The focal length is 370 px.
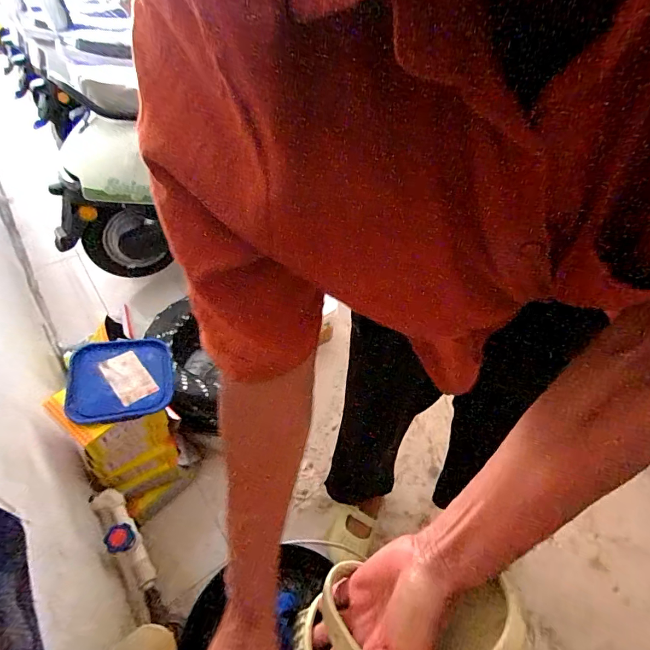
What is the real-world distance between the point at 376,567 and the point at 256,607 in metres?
0.102

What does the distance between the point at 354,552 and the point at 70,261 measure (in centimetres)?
245.3

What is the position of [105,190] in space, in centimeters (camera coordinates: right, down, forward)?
(-73.3, -44.8, 123.1)

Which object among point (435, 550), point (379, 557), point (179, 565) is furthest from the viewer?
point (179, 565)

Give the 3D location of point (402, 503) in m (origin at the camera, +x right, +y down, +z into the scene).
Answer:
(0.222, 0.509, 1.050)

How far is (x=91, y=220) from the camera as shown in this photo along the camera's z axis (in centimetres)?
128.5

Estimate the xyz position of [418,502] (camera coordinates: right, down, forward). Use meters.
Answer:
(0.266, 0.503, 1.045)

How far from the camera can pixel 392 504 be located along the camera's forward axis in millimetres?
1057

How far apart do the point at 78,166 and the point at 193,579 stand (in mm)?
1304

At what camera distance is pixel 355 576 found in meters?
0.320

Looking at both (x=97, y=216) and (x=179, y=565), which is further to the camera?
(x=97, y=216)

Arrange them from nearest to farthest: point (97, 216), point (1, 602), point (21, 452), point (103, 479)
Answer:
point (1, 602)
point (21, 452)
point (103, 479)
point (97, 216)

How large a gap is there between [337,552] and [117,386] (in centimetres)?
67.5

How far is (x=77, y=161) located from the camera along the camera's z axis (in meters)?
1.216

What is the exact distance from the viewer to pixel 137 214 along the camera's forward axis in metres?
1.460

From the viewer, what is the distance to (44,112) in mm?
2153

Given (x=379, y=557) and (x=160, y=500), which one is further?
(x=160, y=500)

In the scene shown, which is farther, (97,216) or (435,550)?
(97,216)

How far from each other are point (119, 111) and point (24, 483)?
3.555ft

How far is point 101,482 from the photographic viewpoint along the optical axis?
2.887 feet

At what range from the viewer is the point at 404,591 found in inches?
10.75

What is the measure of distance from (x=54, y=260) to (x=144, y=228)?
1.071m

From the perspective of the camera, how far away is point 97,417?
29.27 inches
